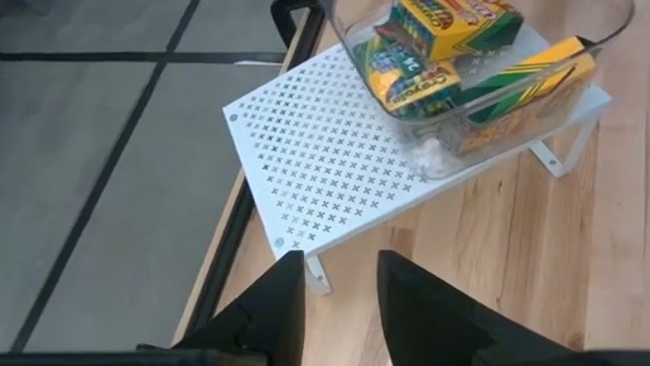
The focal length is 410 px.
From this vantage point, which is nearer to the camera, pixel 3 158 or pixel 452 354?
pixel 452 354

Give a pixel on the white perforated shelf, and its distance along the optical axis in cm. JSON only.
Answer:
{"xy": [331, 160], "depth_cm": 40.7}

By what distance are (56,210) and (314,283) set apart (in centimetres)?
207.3

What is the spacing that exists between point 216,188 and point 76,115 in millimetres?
1216

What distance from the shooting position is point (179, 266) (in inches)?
64.47

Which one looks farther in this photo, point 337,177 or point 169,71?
point 169,71

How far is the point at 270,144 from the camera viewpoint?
1.439 ft

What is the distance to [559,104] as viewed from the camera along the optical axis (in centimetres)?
33.1

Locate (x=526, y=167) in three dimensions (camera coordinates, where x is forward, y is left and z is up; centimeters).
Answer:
(49.0, -23.8, 1.8)

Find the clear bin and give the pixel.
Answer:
[473, 88]

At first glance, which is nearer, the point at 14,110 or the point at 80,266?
the point at 80,266

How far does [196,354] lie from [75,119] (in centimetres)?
273.2

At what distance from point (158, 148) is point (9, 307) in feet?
3.294

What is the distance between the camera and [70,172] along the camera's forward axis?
2.120 m

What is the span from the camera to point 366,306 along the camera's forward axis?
471 millimetres

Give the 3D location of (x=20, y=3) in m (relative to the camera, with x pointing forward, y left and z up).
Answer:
(3.219, 2.466, 1.460)

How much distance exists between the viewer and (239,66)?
6.874 feet

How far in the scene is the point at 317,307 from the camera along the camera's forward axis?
48.6cm

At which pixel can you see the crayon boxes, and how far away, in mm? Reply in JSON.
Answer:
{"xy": [444, 41], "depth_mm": 351}

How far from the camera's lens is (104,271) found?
68.43 inches
